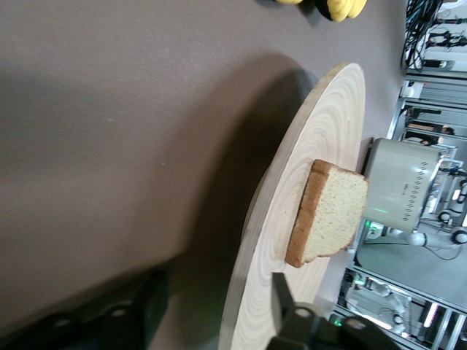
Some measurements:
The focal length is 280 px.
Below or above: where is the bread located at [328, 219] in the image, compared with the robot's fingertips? above
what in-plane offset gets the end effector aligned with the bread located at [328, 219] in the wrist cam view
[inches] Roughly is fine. right 4 inches and up 1 inch
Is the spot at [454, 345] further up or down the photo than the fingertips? down
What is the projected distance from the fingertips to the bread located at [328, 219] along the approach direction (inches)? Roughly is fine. 4 inches
